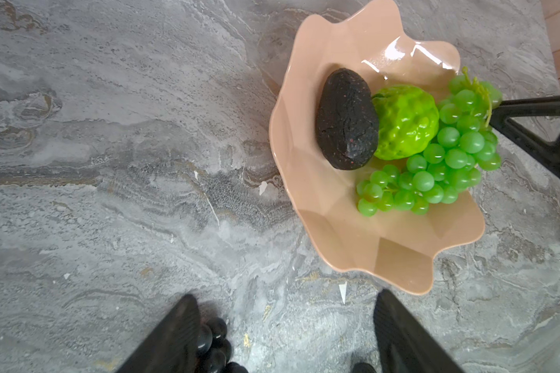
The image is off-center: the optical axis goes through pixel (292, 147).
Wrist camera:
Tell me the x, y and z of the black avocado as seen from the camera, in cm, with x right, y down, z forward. (5.3, -3.1, 23.1)
